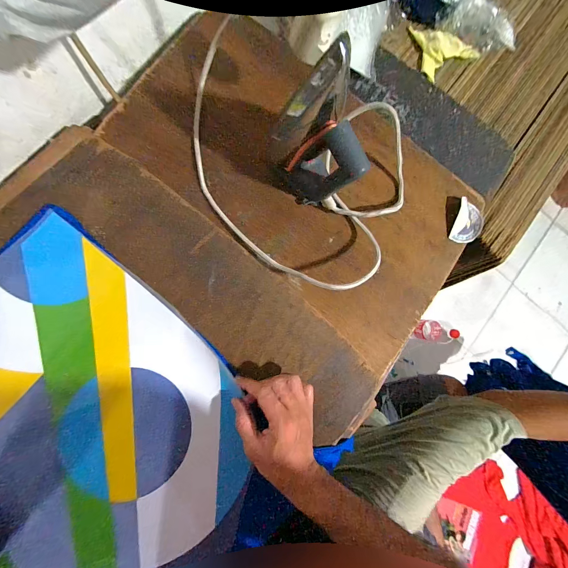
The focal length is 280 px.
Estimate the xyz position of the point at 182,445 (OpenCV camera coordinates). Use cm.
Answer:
(-14.1, 22.5, 39.4)

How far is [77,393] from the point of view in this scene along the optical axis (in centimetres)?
40.1

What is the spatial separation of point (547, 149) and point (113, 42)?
0.751 meters

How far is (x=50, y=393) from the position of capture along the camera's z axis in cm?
39.0

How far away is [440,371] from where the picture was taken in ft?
4.334

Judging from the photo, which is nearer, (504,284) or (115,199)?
(115,199)

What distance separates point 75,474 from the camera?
382 millimetres

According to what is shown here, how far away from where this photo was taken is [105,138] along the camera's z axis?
0.431m

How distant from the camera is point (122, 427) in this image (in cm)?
38.4

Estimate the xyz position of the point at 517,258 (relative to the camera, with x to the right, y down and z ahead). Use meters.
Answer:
(1.175, -0.130, 1.430)

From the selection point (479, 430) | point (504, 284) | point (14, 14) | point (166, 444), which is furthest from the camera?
point (504, 284)

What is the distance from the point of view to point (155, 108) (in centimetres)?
44.1

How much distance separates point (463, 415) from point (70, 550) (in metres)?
0.680

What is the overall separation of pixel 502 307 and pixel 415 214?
3.991 feet

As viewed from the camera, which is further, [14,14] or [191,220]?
[191,220]

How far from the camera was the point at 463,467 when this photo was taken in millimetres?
567

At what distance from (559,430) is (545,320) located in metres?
0.805

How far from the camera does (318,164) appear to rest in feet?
1.297

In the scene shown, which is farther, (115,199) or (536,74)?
(536,74)

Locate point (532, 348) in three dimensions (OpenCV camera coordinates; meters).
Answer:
(1.191, 0.308, 1.359)

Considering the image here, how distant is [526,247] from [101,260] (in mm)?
1783

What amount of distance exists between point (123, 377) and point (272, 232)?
0.296 meters

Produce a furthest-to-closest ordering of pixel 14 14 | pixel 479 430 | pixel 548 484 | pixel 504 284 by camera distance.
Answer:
pixel 504 284 → pixel 548 484 → pixel 479 430 → pixel 14 14
